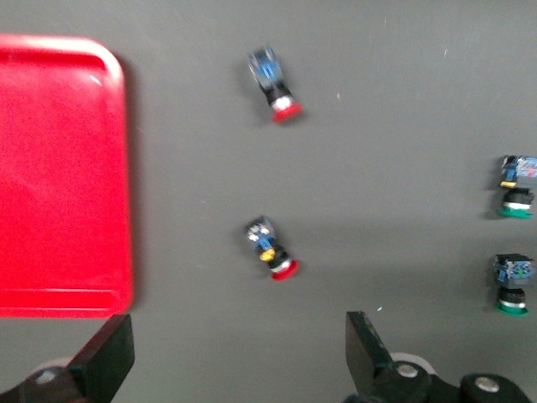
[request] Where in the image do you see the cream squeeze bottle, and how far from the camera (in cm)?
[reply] I can't spot any cream squeeze bottle.
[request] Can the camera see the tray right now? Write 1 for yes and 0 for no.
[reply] 1
